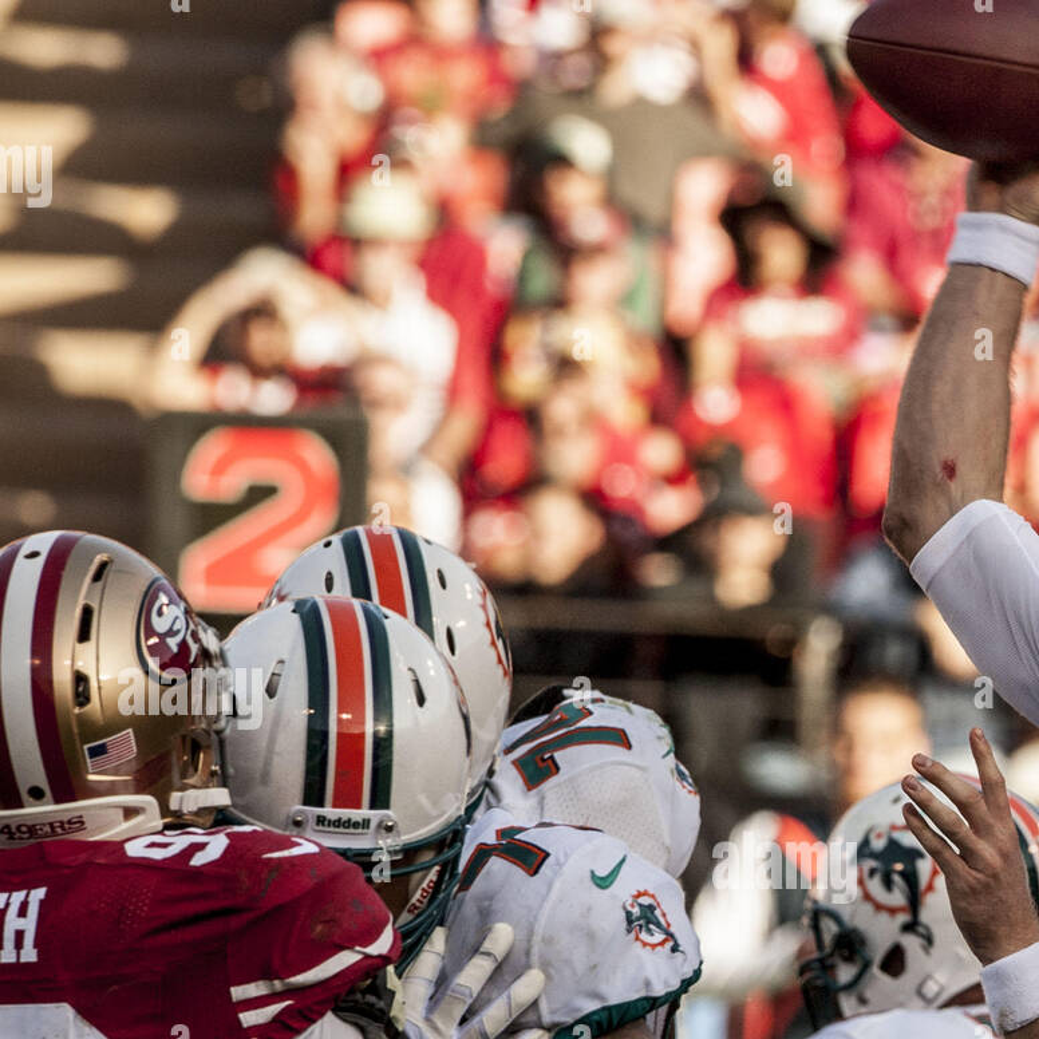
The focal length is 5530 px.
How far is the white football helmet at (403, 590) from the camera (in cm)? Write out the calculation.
Edges: (286, 569), (491, 769)
Physical size ≈ 32.0 cm
Size in the image = √((491 - 286)² + (769 - 569)²) = 286 px
Depth = focal length × physical size / size in the image = 5530 × 32.0 / 286 = 618.7 cm
